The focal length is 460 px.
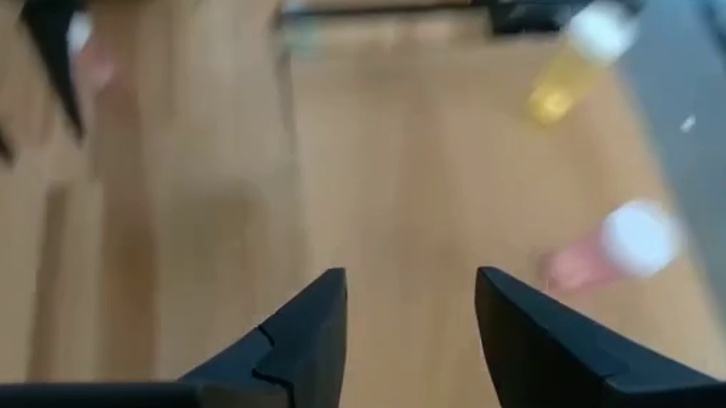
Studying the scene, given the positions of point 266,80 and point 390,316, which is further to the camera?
point 266,80

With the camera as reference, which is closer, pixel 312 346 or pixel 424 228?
pixel 312 346

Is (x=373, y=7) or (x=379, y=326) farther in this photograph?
(x=373, y=7)

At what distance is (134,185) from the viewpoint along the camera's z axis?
0.380 m

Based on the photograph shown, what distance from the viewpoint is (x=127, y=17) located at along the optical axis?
43.9cm

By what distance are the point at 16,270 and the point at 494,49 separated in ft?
1.234

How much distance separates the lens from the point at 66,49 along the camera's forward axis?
0.246 m

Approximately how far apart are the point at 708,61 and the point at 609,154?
173.0 cm

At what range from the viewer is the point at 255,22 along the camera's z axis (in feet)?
1.468

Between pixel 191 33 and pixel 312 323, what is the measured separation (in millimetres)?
433

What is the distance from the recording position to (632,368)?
59 mm

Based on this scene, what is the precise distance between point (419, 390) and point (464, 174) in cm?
10.9

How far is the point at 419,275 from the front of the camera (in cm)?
22.0

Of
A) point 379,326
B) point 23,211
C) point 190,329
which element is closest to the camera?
point 379,326

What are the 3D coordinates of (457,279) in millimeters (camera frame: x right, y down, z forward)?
(46, 36, 220)

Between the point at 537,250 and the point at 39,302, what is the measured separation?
0.350m

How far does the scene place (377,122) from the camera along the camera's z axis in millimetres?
247

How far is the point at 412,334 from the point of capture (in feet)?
0.687

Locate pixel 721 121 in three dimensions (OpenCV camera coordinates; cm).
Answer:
(117.1, -27.0, 145.7)

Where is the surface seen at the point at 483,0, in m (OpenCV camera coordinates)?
(0.125, -0.211, 0.473)

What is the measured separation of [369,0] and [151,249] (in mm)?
314

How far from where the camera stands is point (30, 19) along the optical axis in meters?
0.229

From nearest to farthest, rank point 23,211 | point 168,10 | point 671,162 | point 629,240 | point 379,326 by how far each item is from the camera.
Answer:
point 629,240, point 379,326, point 23,211, point 168,10, point 671,162
